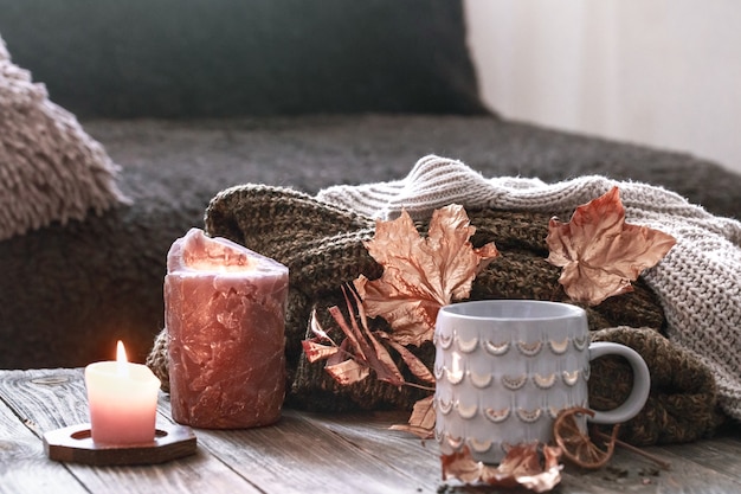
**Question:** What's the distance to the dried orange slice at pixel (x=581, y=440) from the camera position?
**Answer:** 96.5 cm

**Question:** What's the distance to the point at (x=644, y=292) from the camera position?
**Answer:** 109.1 cm

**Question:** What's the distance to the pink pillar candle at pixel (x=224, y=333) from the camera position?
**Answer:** 104.2 cm

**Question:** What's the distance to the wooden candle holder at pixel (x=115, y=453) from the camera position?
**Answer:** 96.9 cm

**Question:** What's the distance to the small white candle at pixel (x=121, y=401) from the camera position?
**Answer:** 98.1 cm

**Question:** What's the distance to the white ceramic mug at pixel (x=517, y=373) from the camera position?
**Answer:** 94.9 cm

